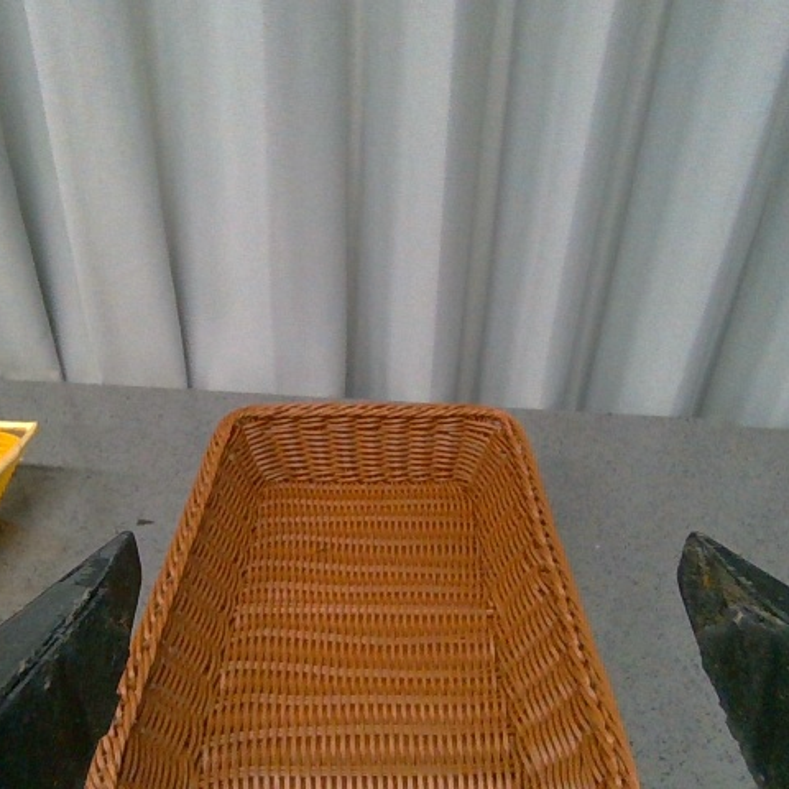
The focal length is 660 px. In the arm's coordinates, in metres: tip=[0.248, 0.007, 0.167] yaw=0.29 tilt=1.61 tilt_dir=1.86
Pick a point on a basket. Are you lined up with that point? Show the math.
Basket: pixel (365, 620)
Going straight down, the gripper lands: below the image
Offset right in the image ≈ -0.001 m
Offset up in the image ≈ 0.236 m
Image right, in the arm's axes = (cos(yaw), sin(yaw)) = (cos(0.29), sin(0.29)) = (0.958, 0.286)
Image up, in the arm's axes = (-sin(yaw), cos(yaw)) = (-0.286, 0.958)
Move = offset right × image right + offset up × image up = -0.001 × (0.958, 0.286) + 0.236 × (-0.286, 0.958) = (-0.068, 0.226) m
Goal = tip + move = (0.248, 0.007) + (-0.068, 0.226) = (0.180, 0.233) m
Distance to move = √((-0.068)² + 0.226²) = 0.236 m
Lined up (within 0.02 m)? 0.236 ≥ 0.02, so no
